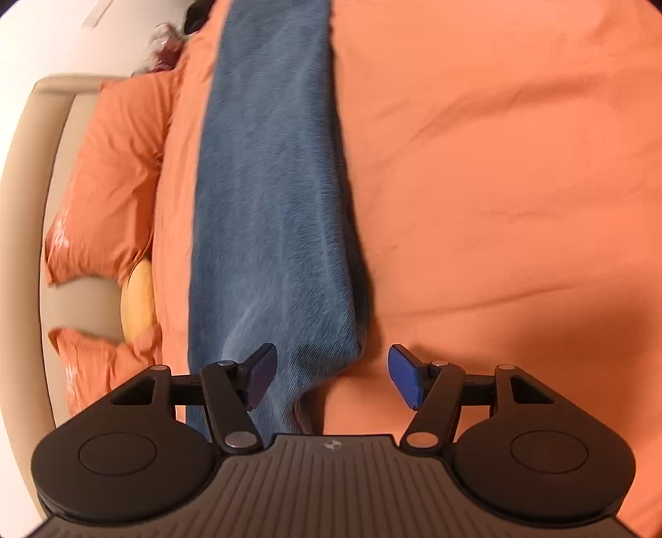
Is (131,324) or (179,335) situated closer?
(179,335)

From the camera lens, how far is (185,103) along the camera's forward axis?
57.1cm

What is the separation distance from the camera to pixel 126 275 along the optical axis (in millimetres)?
641

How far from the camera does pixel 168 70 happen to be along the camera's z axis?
720 millimetres

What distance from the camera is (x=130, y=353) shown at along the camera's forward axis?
60.4cm

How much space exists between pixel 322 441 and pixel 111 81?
1163 mm

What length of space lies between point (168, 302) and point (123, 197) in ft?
0.99

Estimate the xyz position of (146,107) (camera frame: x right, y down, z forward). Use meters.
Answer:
(-0.509, -0.458, 0.613)

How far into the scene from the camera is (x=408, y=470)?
0.169ft

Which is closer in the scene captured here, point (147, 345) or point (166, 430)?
point (166, 430)

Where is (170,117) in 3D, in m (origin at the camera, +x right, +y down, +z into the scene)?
(-0.446, -0.433, 0.655)

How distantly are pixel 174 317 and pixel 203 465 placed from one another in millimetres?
572

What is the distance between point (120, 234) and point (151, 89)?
414 mm

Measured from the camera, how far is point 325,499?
0.146 ft

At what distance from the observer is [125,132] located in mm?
597

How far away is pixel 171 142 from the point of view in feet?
2.00

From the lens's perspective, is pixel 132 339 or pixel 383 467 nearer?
pixel 383 467
